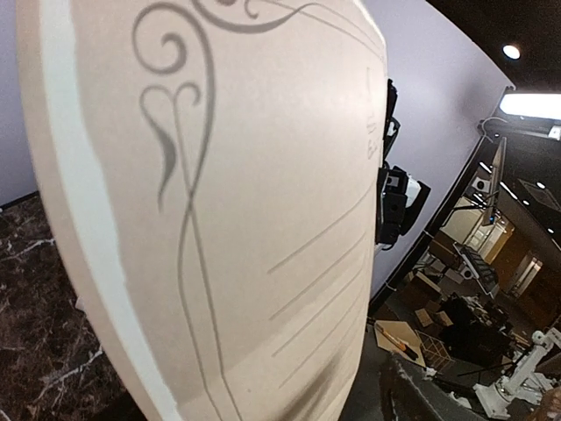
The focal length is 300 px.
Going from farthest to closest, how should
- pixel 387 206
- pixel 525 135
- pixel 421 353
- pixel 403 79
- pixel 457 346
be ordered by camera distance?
pixel 457 346 > pixel 421 353 > pixel 403 79 > pixel 525 135 > pixel 387 206

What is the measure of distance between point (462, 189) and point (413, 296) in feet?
10.349

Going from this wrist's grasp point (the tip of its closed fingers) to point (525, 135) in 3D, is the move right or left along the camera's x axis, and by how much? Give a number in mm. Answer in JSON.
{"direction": "right", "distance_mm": 595}

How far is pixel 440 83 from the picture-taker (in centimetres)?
69.3

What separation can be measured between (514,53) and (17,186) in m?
3.127

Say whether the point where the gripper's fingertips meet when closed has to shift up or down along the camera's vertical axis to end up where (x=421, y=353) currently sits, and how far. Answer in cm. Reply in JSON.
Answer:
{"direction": "down", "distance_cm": 43.0}

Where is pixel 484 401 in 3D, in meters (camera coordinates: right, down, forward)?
(0.720, 0.644, 0.705)

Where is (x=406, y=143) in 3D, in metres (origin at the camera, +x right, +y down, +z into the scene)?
(0.366, -0.187, 0.758)

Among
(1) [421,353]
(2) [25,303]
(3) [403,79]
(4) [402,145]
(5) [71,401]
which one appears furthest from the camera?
(1) [421,353]

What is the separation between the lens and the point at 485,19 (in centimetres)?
174.6

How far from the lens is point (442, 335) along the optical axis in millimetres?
2984

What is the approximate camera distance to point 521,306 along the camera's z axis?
399.9 centimetres

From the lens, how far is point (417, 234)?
2.745 ft

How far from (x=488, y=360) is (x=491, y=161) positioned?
3.587 metres

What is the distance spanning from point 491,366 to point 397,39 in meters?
4.146

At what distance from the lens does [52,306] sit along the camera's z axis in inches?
15.42

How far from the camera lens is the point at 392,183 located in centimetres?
26.4

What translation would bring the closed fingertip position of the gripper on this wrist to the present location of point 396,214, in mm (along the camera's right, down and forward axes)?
(110, -52, 167)

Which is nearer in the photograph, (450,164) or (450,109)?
(450,109)

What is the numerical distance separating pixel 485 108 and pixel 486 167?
7.03 inches

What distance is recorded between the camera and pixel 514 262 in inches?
168.78

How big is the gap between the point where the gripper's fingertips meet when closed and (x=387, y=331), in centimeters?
94.5

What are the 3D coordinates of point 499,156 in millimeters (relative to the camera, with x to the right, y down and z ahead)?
(585, -143, 618)

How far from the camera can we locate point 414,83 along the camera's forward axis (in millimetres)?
702

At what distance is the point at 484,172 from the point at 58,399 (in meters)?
1.090

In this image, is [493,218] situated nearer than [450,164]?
Yes

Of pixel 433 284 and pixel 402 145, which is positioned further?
pixel 433 284
